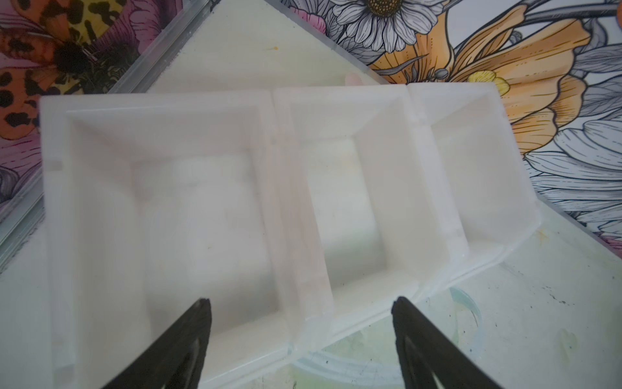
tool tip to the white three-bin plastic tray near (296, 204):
6.2 cm
